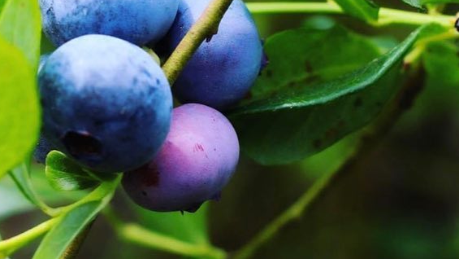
Please tell me how long the unripe pink blueberry at (187, 163) is. Answer: 1.3 cm.
